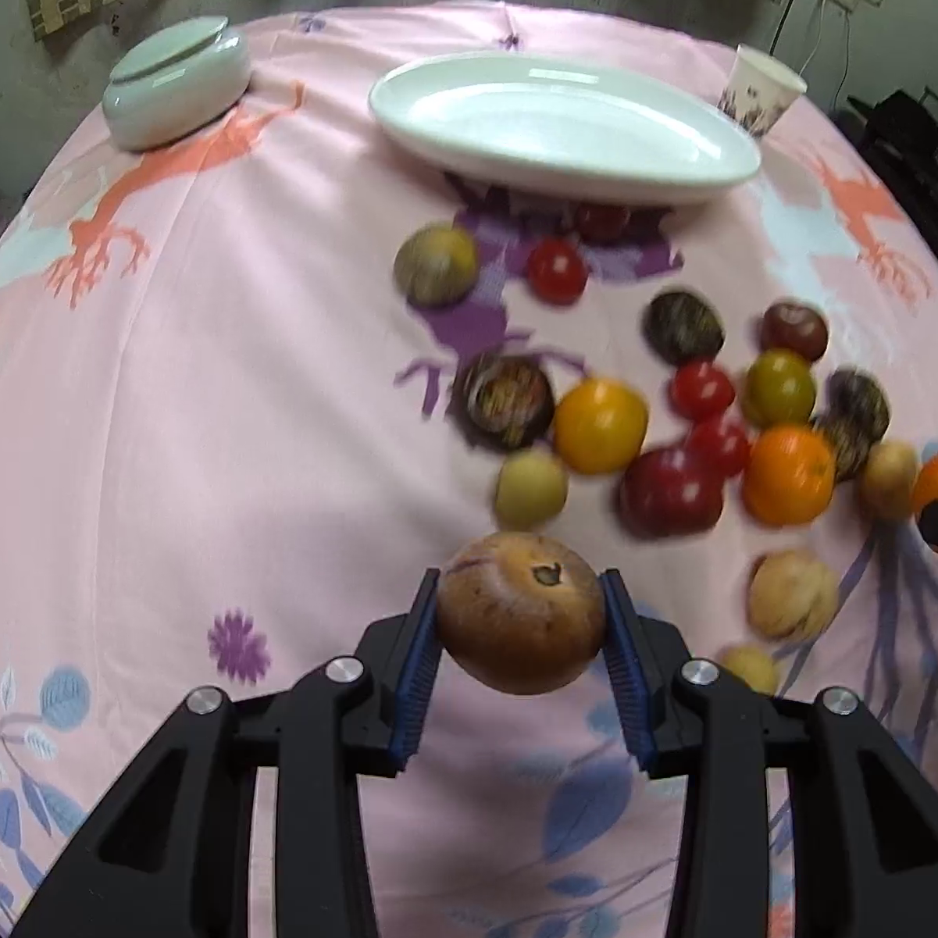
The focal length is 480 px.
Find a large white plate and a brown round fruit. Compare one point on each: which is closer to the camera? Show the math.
Large white plate: pixel (552, 126), depth ≈ 28.9 cm
Brown round fruit: pixel (522, 616), depth ≈ 9.4 cm
Comparison: 9.4 < 28.9
Closer: brown round fruit
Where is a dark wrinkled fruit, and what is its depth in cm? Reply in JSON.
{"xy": [856, 397], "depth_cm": 22.0}
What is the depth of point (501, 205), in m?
0.251
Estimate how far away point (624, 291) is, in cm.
24.0
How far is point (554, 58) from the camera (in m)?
0.314
